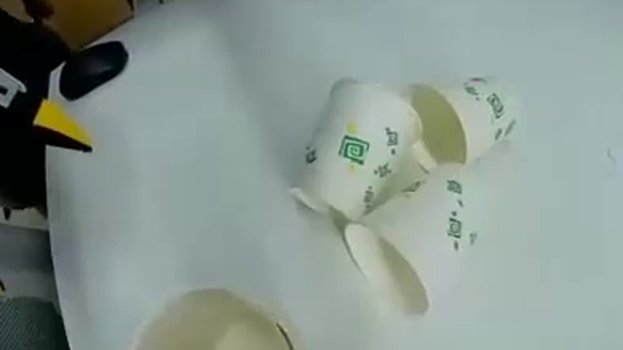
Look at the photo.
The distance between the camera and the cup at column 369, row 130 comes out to 19.8cm.
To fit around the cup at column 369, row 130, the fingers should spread 6.0cm.
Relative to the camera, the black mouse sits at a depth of 33.0cm.
